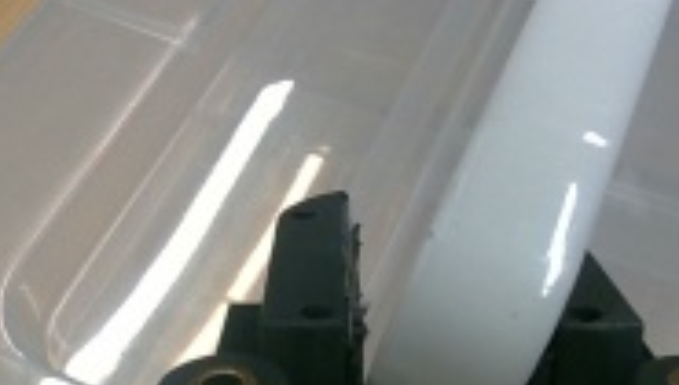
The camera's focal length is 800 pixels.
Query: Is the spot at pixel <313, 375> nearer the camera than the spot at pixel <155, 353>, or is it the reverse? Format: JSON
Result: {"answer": "spot at pixel <313, 375>"}
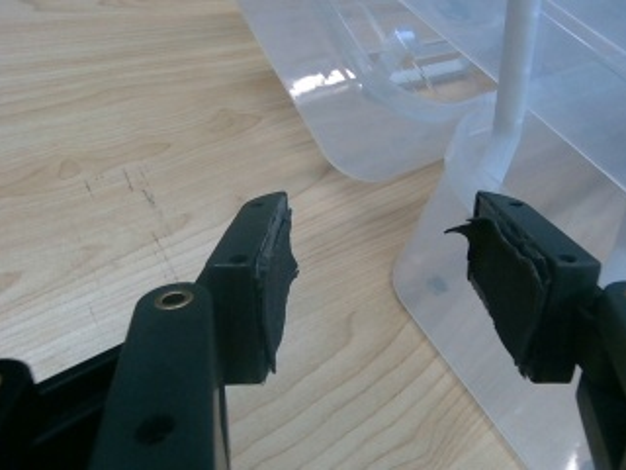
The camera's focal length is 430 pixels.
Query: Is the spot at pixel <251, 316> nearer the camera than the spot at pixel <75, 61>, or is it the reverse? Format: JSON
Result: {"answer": "spot at pixel <251, 316>"}
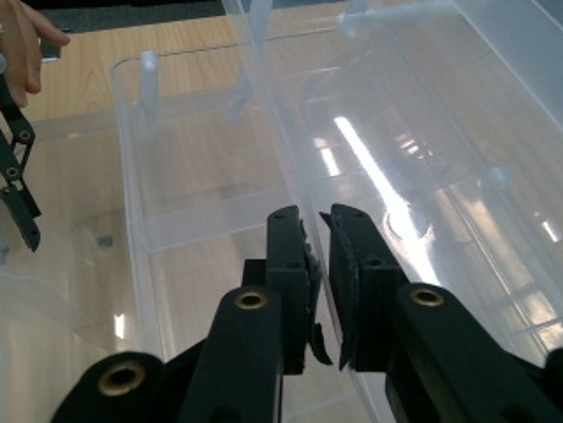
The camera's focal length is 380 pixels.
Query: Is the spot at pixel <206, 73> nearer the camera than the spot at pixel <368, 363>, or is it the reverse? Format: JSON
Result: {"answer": "spot at pixel <368, 363>"}
